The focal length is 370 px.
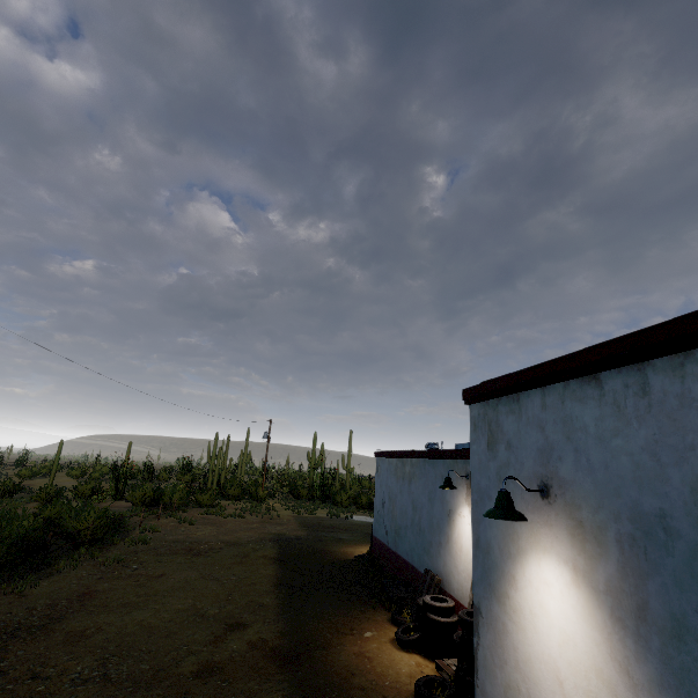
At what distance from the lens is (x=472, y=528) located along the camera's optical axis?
5471mm

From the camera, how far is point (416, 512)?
1144cm

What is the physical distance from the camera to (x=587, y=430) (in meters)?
3.73

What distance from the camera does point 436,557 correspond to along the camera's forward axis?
974 cm

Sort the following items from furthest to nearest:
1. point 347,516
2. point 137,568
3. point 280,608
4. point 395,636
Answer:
point 347,516 > point 137,568 > point 280,608 > point 395,636

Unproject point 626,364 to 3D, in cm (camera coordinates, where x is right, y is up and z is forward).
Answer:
(250, -16, 335)

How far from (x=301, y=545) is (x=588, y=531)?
1521 cm

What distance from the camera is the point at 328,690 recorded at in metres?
6.14

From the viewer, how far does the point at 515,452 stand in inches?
187

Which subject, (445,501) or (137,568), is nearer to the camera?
(445,501)

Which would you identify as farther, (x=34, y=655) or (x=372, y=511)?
(x=372, y=511)

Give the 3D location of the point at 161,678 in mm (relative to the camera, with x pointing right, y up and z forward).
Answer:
(-3203, -5668, 6144)

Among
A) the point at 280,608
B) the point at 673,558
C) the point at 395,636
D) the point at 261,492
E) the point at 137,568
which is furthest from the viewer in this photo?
the point at 261,492

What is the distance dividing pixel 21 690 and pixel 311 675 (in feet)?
15.2

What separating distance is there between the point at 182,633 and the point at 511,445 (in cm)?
800

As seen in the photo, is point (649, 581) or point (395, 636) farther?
point (395, 636)

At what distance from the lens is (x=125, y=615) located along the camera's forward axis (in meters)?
8.44

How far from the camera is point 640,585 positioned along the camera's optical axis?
300 cm

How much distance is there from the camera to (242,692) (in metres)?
5.92

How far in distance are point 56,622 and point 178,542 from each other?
897 cm

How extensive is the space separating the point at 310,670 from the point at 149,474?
64916mm

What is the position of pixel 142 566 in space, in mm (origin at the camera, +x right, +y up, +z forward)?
(-7165, -7638, 12620)

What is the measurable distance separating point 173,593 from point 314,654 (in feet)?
16.3
